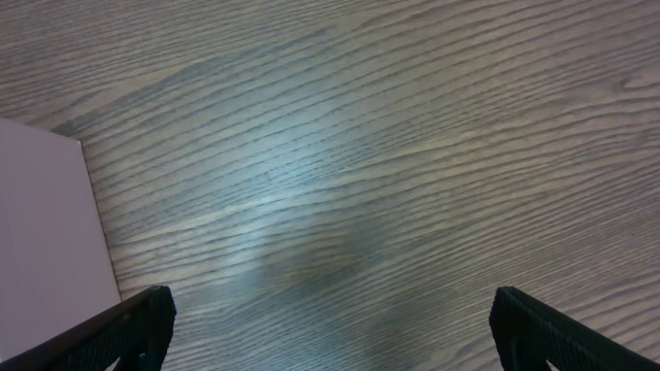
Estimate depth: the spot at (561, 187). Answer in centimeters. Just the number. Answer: 28.6
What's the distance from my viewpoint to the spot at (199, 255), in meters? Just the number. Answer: 0.259
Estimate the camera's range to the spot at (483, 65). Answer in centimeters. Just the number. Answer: 28.8
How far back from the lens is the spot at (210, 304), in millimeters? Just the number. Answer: 257
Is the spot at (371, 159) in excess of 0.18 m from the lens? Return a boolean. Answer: true
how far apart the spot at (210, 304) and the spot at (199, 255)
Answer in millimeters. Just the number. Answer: 39
